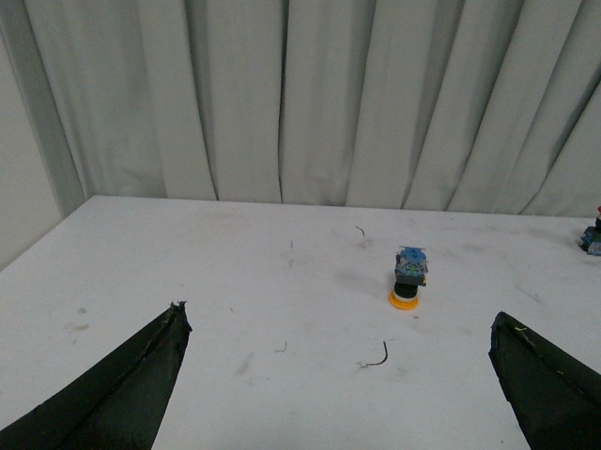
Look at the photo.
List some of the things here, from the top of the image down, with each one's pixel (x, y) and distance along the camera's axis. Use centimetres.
gray curtain: [486, 106]; 58.6 cm
small blue toy: [410, 270]; 44.5 cm

